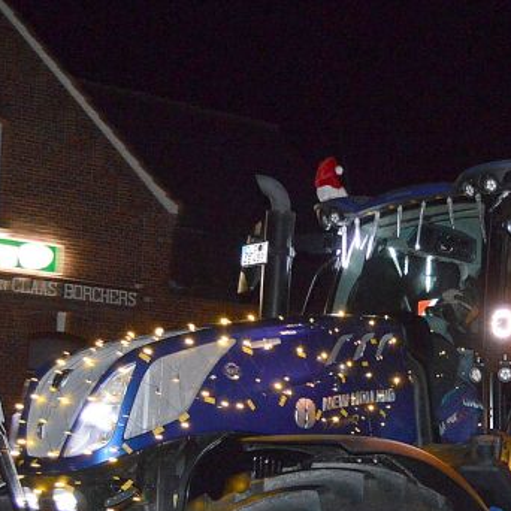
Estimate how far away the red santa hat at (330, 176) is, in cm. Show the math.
Edge pixels: (330, 156), (330, 200)
Actual span ≈ 26.1 cm
Span in the image = 200 - 156 = 44 px
Focal length ≈ 1190 px
Distance from the camera = focal length * actual span / span in the image = 1190 * 26.1 / 44 = 705.9 cm
